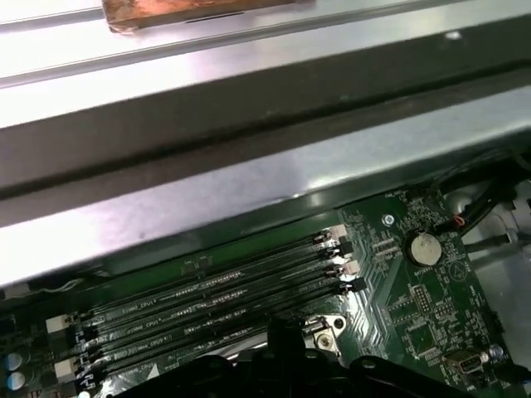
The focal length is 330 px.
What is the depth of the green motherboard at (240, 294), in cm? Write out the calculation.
Real span ≈ 25.3 cm
Endpoints: (38, 294), (483, 294)
Span in pixels = 483 - 38 = 445 px
Distance from the camera = focal length × real span / span in pixels = 330 × 25.3 / 445 = 18.8 cm
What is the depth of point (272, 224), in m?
0.189
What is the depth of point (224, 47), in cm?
24.1
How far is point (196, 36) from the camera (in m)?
0.239
